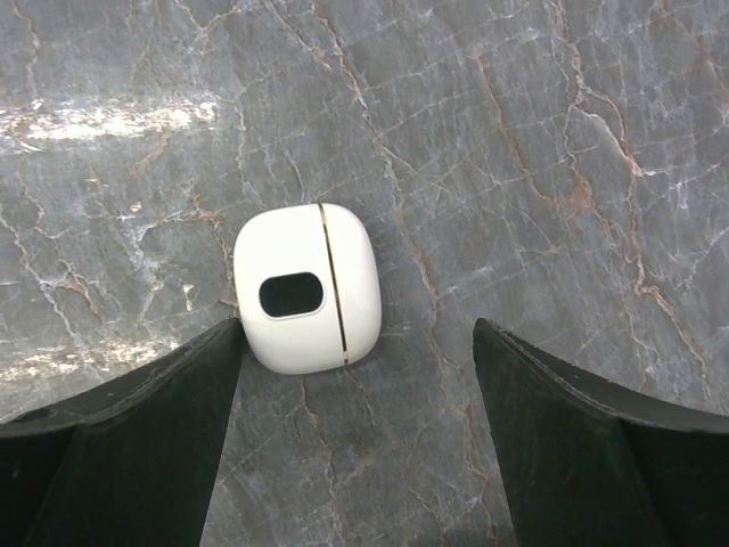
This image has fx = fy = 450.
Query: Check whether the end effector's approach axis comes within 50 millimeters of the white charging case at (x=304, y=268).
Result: Yes
